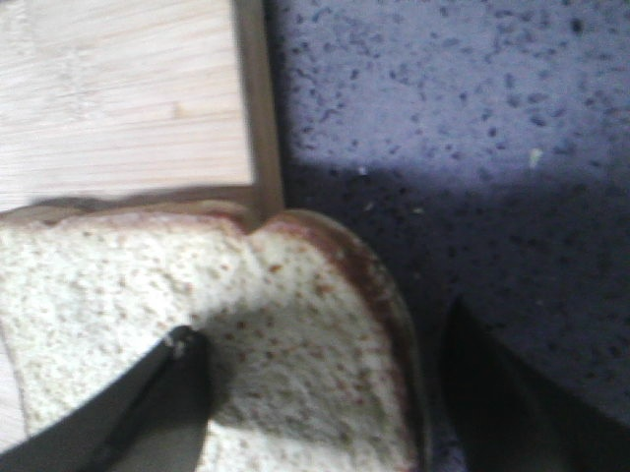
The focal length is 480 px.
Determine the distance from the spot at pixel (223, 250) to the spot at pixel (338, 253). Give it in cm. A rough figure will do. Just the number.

3

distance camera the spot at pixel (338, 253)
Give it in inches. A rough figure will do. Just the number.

4

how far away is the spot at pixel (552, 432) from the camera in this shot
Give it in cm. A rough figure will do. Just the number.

7

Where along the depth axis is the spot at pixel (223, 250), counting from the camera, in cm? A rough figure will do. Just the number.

12

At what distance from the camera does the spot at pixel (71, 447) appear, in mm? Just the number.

68

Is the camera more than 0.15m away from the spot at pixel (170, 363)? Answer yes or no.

no

